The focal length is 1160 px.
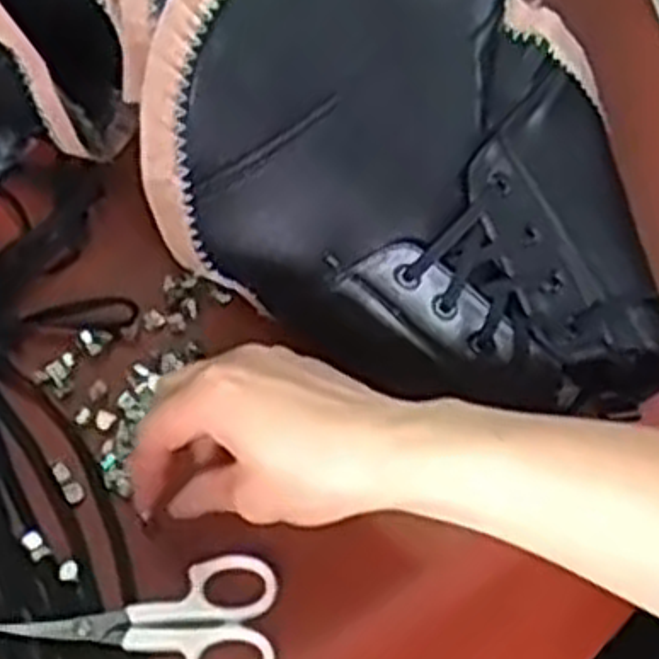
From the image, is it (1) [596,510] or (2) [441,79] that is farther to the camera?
(2) [441,79]

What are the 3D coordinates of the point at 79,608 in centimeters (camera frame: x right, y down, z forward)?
(-10.8, 12.1, 50.3)

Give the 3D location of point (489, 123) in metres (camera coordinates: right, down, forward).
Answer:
(0.069, -0.088, 0.509)

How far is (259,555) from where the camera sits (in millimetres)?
505

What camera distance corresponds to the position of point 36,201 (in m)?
0.652

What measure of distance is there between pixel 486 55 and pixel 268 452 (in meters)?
0.197

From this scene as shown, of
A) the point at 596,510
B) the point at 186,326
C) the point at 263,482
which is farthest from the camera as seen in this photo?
the point at 186,326

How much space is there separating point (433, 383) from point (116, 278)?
0.188 metres

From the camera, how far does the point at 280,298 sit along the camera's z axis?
0.523 meters

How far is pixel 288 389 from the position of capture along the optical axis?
0.449m

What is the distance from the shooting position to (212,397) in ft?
1.489

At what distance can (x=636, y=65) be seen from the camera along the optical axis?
0.706m

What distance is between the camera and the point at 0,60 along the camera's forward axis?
0.623 m

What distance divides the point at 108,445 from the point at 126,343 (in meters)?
0.062

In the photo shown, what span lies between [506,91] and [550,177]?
42 mm

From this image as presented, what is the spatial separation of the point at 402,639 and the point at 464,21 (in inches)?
10.50

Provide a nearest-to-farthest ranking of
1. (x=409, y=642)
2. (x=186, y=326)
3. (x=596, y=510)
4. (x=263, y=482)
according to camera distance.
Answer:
(x=596, y=510)
(x=263, y=482)
(x=409, y=642)
(x=186, y=326)

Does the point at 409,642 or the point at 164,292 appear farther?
the point at 164,292

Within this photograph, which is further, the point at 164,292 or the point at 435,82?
the point at 164,292

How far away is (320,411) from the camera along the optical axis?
1.455 feet

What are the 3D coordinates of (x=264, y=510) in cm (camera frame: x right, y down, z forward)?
(-2.6, 7.2, 46.0)

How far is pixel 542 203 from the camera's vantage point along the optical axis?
0.507 meters

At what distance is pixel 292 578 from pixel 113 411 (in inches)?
4.96
